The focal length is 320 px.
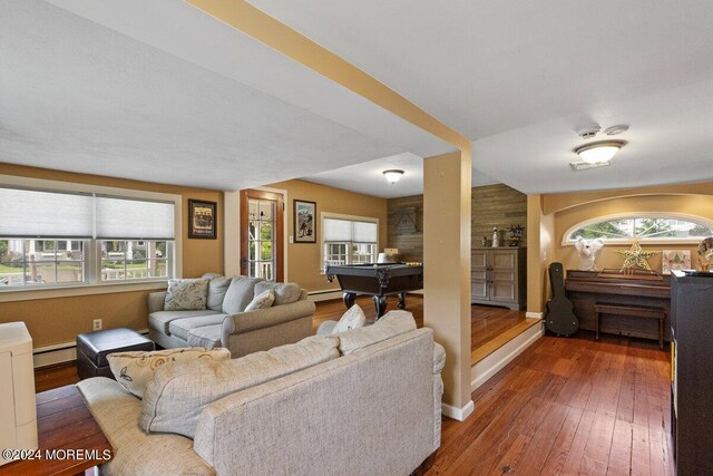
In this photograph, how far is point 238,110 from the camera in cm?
216

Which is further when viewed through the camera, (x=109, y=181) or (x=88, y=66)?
(x=109, y=181)

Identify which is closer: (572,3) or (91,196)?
(572,3)

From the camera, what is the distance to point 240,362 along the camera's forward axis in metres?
1.25

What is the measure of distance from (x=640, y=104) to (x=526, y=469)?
229 centimetres

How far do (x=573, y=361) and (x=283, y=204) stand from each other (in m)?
4.69

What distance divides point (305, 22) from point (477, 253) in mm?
5333

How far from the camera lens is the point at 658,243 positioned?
4684mm

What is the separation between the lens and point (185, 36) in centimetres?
114

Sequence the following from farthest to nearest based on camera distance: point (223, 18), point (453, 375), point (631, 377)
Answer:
point (631, 377), point (453, 375), point (223, 18)

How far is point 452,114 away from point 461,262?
1.04 meters

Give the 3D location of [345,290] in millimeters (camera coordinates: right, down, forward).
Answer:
(-159, 789, 4883)

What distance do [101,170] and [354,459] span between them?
3.93m

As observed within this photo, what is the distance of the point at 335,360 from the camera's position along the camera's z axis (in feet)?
4.60

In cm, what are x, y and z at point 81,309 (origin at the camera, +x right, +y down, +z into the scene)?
(-311, 81, 368)

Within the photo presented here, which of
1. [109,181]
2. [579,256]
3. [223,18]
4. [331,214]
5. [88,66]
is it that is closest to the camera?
[223,18]

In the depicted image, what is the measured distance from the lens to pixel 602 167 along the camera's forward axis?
339 centimetres

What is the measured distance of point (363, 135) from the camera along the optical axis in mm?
2654

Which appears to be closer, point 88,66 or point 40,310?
point 88,66

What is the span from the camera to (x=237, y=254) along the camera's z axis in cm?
502

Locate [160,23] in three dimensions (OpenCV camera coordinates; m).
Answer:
(-0.65, -0.71, 1.07)

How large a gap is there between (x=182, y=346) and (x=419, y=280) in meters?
3.28

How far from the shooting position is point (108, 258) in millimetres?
3914
